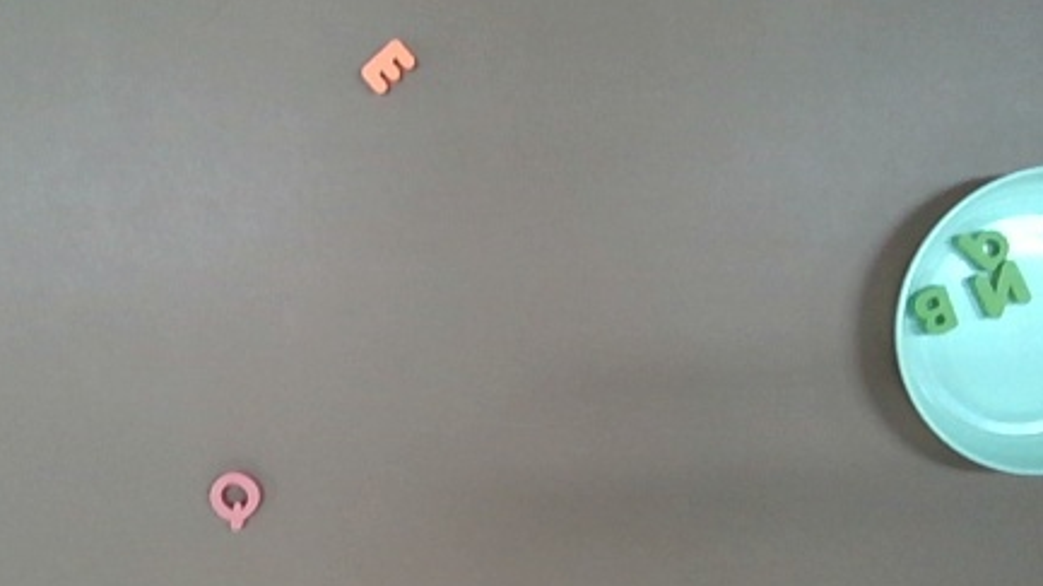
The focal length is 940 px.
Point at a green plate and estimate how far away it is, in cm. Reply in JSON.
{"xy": [1034, 329], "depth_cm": 61.4}
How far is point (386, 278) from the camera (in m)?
0.616
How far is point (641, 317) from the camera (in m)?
0.619
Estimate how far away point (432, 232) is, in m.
0.613
